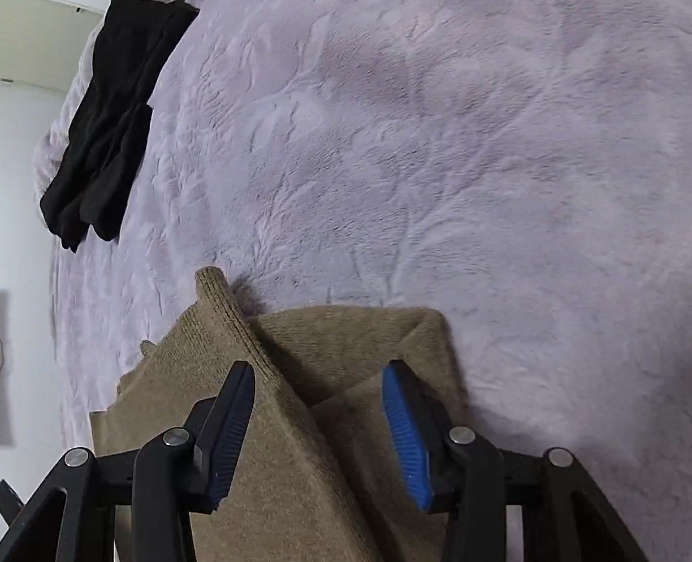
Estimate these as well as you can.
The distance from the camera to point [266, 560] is 0.143 meters.
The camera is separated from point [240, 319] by 0.165 meters.
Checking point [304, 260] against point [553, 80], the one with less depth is point [553, 80].
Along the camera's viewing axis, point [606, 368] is 0.089 meters out.
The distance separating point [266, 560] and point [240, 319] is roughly 0.138 meters.
